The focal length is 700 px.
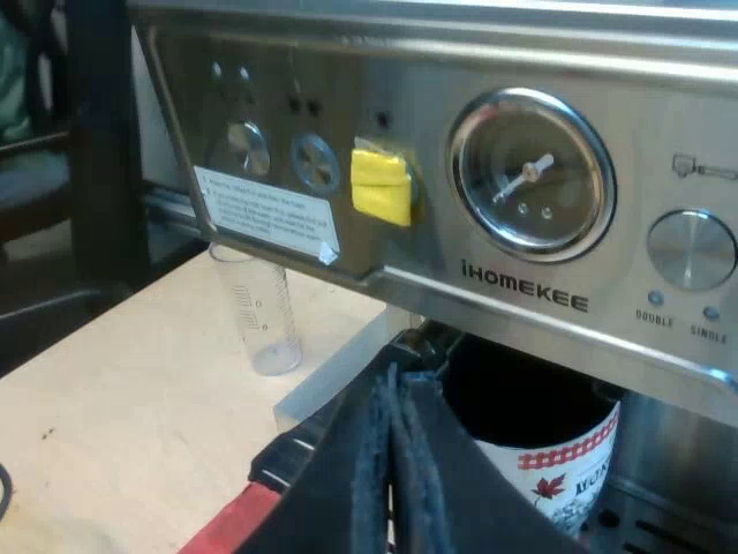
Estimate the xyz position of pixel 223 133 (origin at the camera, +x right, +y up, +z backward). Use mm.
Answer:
(-51, 51, -229)

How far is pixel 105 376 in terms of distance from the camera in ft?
1.938

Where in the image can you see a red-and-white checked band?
(542,461)

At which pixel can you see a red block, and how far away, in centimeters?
(226, 526), 21.5 centimeters

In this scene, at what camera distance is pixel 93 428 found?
539 millimetres

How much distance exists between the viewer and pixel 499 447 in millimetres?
276

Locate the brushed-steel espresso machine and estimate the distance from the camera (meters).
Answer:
(416, 94), 0.176 meters

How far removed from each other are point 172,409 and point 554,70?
46.5 cm

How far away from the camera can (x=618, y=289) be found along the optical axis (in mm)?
170

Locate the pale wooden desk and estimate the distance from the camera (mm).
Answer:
(104, 404), 561 mm

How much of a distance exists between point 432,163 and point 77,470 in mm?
426

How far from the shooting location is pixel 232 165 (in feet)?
0.771

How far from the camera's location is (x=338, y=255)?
0.226m

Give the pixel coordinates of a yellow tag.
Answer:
(379, 185)

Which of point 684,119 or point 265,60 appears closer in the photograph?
point 684,119

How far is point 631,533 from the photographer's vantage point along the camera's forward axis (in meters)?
0.354

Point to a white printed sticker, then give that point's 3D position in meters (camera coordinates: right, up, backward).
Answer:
(266, 214), at (-0.038, 0.025, -0.237)

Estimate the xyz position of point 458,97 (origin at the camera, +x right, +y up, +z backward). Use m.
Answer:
(0.019, 0.045, -0.167)

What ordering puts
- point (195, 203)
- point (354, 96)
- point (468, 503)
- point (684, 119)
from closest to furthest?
point (468, 503) < point (684, 119) < point (354, 96) < point (195, 203)

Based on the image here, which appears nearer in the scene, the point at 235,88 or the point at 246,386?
the point at 235,88

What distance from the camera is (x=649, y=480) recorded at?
359 millimetres

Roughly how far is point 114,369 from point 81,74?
0.263 meters

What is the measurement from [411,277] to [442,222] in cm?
2.5
